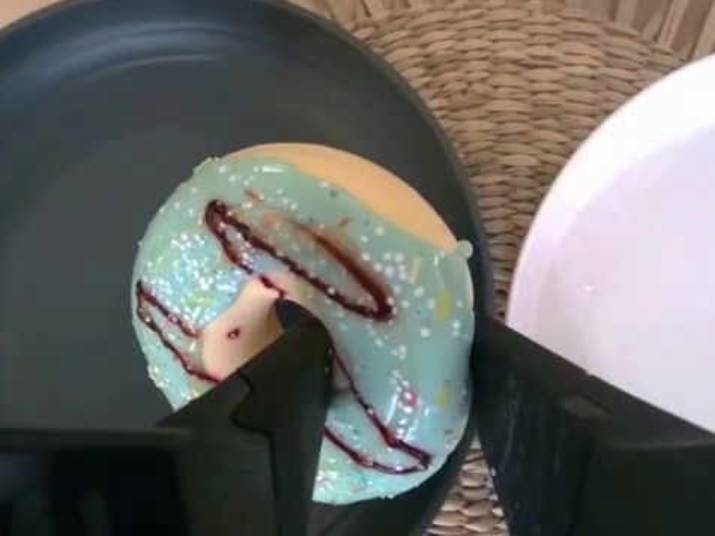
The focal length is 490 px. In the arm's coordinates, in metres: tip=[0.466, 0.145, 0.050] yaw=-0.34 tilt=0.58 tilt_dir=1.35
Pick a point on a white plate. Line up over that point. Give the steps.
White plate: pixel (670, 286)
Spot straight below the gripper: (397, 347)
Error right in the picture ≈ 0.085 m
Error up in the picture ≈ 0.021 m
Picture right, in the arm's axes = (cos(yaw), sin(yaw)) = (cos(-0.34), sin(-0.34)) = (0.943, -0.333)
Picture up, in the arm's axes = (-sin(yaw), cos(yaw)) = (0.333, 0.943)
Move = error right × picture right + error up × picture up = 0.085 × (0.943, -0.333) + 0.021 × (0.333, 0.943) = (0.087, -0.009) m
Goal = tip + move = (0.466, 0.145) + (0.087, -0.009) = (0.553, 0.136) m
Length of the move = √(0.087² + (-0.009)²) = 0.087 m
Lined up already (within 0.02 m)? 0.087 ≥ 0.02, so no
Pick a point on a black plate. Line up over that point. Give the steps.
Black plate: pixel (39, 152)
Spot straight below the gripper: (397, 347)
Error right in the picture ≈ -0.116 m
Error up in the picture ≈ 0.064 m
Picture right, in the arm's axes = (cos(yaw), sin(yaw)) = (cos(-0.34), sin(-0.34)) = (0.943, -0.333)
Picture up, in the arm's axes = (-sin(yaw), cos(yaw)) = (0.333, 0.943)
Move = error right × picture right + error up × picture up = -0.116 × (0.943, -0.333) + 0.064 × (0.333, 0.943) = (-0.088, 0.099) m
Goal = tip + move = (0.466, 0.145) + (-0.088, 0.099) = (0.378, 0.244) m
Length of the move = √((-0.088)² + 0.099²) = 0.132 m
Lined up already (within 0.02 m)? 0.132 ≥ 0.02, so no
